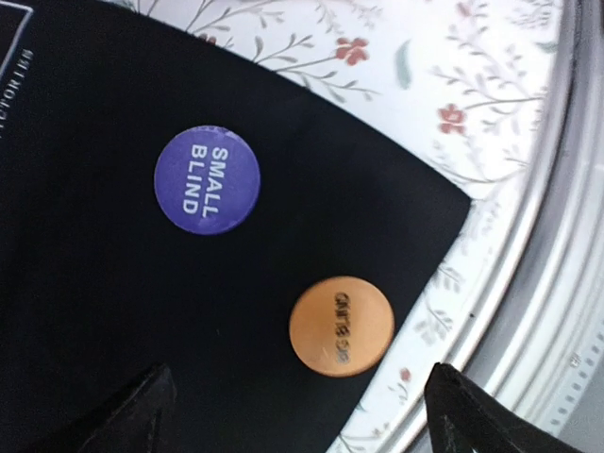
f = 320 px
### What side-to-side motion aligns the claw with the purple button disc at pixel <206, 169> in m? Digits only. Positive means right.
-0.040

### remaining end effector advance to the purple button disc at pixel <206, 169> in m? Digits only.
0.066

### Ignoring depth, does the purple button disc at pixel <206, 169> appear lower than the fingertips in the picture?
no

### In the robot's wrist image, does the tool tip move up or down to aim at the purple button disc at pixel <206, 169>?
up

